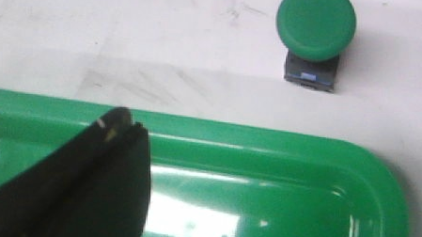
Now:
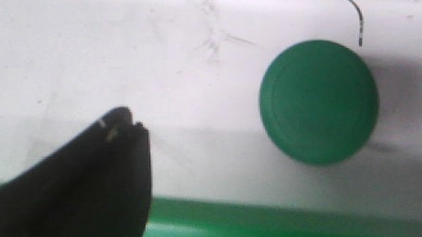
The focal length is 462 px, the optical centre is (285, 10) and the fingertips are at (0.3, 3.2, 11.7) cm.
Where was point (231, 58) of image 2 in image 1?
[248, 23]
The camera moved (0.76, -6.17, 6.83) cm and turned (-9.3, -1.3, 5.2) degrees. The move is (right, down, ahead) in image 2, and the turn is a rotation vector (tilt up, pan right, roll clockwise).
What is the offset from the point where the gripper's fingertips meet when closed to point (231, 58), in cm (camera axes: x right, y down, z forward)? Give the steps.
Same point in image 1: (248, 23)
Lens distortion: small
Corrected for the turn = (248, 23) rotated by (9.3, 1.3, -5.2) degrees = (256, -49)
Parallax in y = -49 - 58 = -107 px
Pixels from centre = -49 - 10 = -59 px
Depth = (focal length · move down - pixels from centre · move ahead) / parallax = (462 · (-6.17) - (-59) · 6.83) / (-107) = (-2850.54 - (-402.97)) / (-107) = -2447.57 / (-107) = 22.9 cm
Right of the camera = (x - centre x) · depth / focal length = (231 - 285) · 22.9 / 462 = -2.7 cm
Down from the camera = (y - centre y) · depth / focal length = (58 - 10) · 22.9 / 462 = 2.4 cm
Offset = (right, down, depth) - fingertips = (-2.7, 2.4, 22.9) - (0.3, 3.2, 11.7) = (-3.0, -0.8, 11.2) cm
Between the fingers? no
